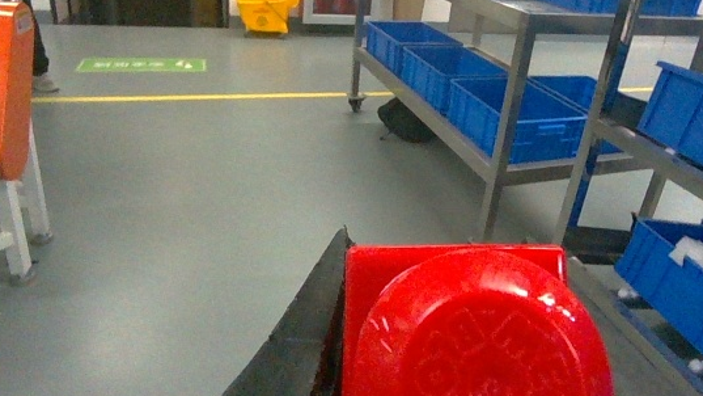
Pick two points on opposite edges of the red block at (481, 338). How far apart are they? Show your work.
Physical span: about 3.3 cm
Edge pixels: (355, 338), (601, 338)
Span in the image = 601 - 355 = 246 px
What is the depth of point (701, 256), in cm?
123.7
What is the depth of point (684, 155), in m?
1.177
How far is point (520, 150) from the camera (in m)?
1.709
